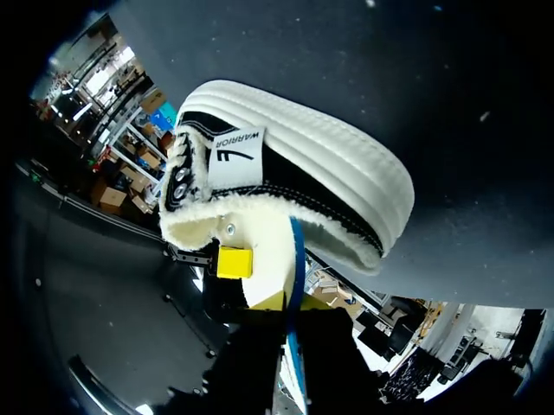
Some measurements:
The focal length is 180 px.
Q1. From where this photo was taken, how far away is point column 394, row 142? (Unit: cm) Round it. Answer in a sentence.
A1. The camera is separated from point column 394, row 142 by 7 centimeters.

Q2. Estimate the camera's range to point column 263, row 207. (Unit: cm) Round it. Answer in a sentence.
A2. Seen from the camera, point column 263, row 207 lies at a depth of 9 centimeters.

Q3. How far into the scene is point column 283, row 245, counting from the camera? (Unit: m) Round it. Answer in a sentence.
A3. Point column 283, row 245 appears at a camera distance of 0.11 meters.

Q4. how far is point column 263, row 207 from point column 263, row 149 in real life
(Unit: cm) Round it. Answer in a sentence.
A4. The segment joining point column 263, row 149 and point column 263, row 207 has a length of 3 centimeters.

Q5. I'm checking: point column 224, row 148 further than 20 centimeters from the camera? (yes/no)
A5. No

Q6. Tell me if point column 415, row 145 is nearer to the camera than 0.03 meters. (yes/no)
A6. No

